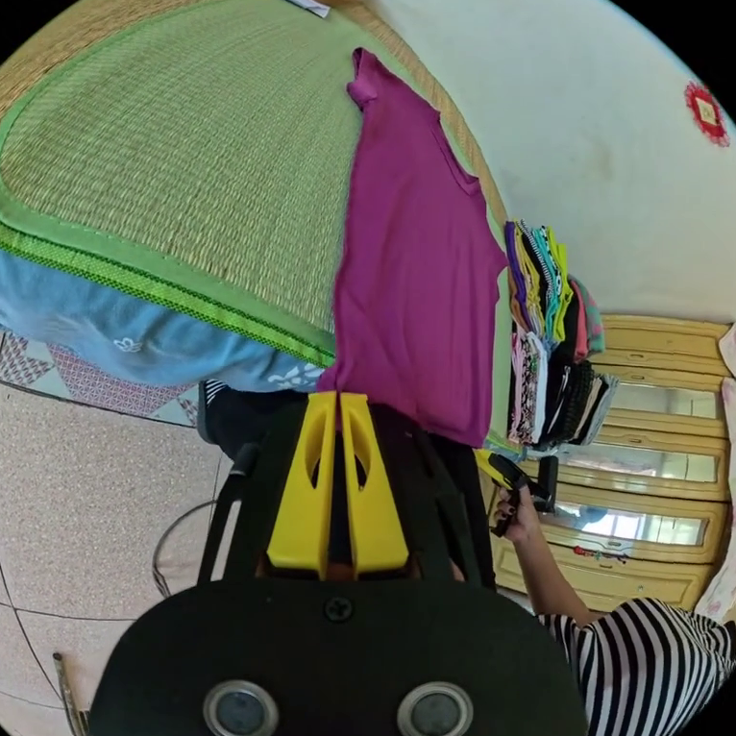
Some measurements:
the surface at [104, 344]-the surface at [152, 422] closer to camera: The surface at [104, 344]
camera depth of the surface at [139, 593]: 468 mm
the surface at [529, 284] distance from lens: 875 mm
